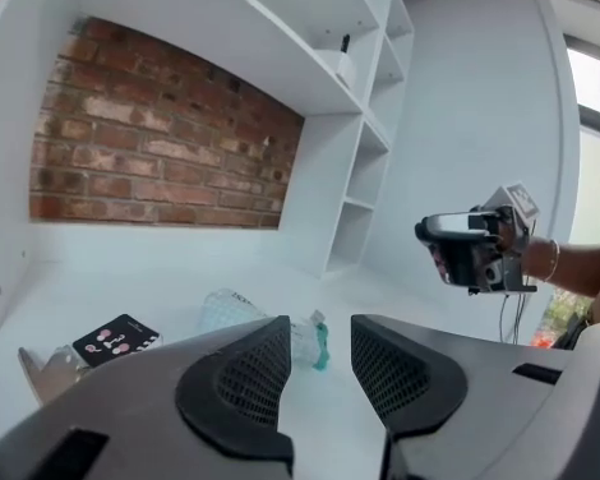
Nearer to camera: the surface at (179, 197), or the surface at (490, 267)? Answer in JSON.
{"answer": "surface at (490, 267)"}
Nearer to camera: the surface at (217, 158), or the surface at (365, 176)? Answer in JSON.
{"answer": "surface at (217, 158)"}
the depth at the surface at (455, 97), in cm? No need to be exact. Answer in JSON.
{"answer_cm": 57}
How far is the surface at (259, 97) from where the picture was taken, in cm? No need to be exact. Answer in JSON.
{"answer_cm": 54}
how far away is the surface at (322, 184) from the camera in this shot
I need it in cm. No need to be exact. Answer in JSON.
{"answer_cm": 56}
